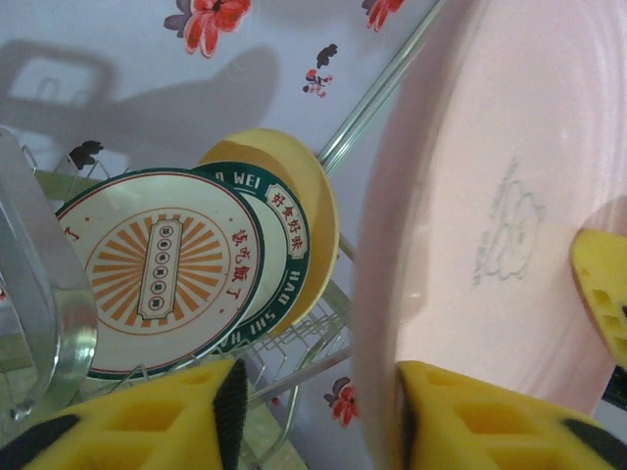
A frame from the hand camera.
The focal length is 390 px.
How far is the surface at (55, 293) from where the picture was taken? 0.186 m.
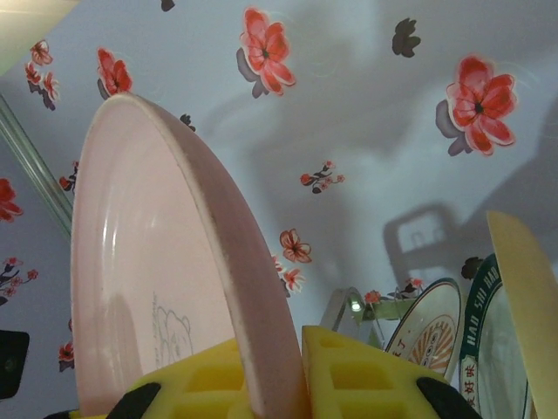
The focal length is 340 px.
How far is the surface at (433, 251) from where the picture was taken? 0.501 m.
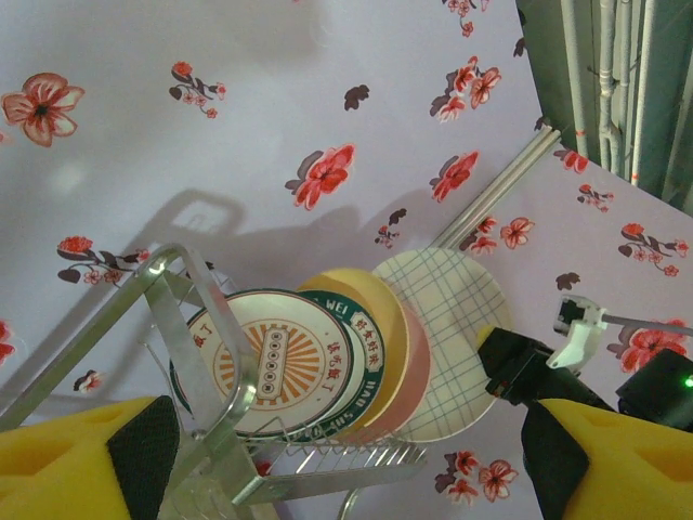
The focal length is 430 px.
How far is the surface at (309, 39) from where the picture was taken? 0.491 m.
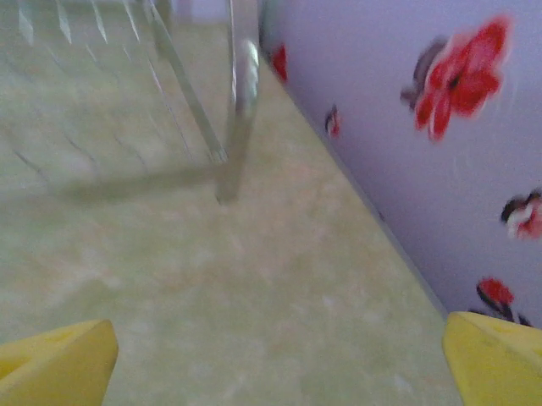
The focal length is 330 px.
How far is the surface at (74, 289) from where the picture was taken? 0.254 m.
